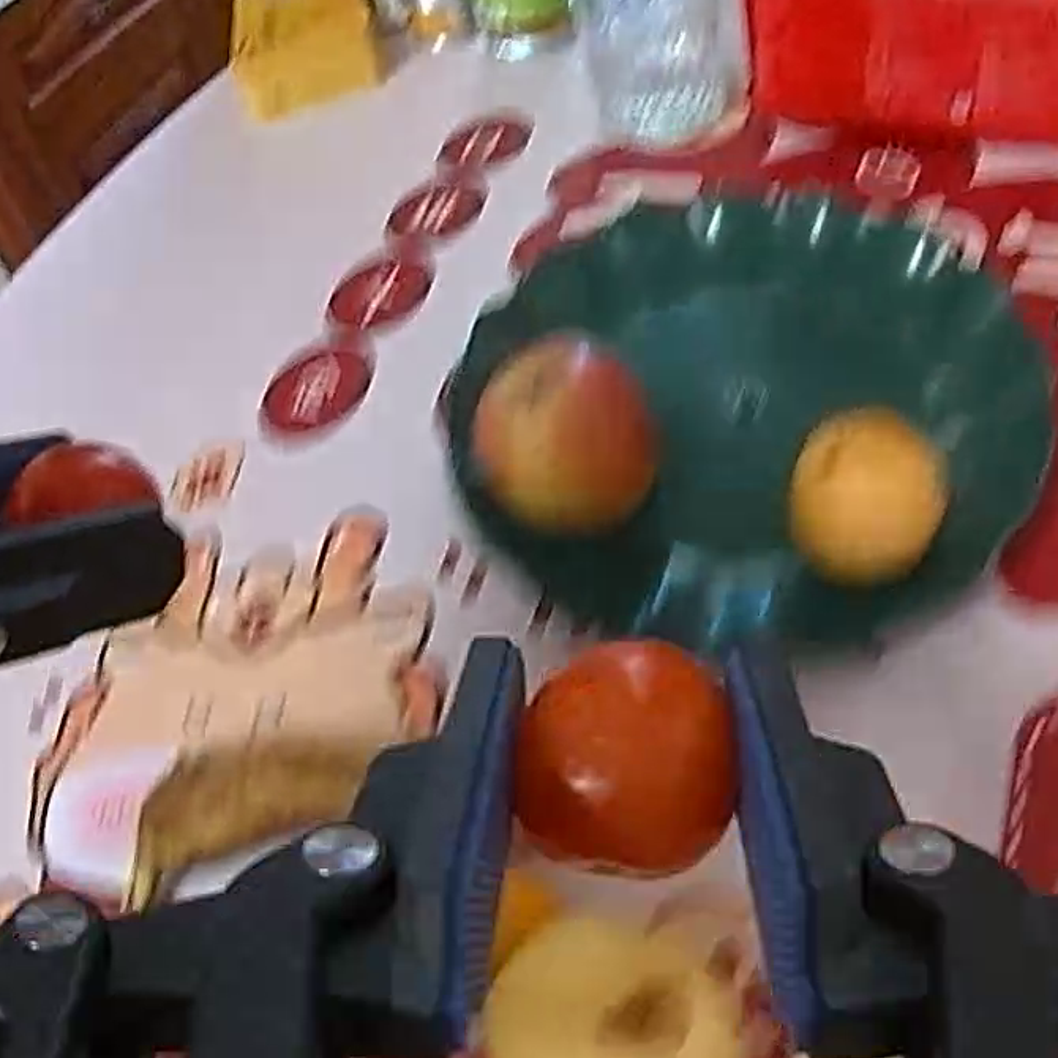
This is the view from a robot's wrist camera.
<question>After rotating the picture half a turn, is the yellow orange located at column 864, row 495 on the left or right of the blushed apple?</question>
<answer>left</answer>
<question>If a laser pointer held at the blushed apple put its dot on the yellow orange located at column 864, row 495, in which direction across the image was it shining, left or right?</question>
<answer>right</answer>
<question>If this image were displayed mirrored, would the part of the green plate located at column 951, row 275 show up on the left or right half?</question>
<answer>left</answer>
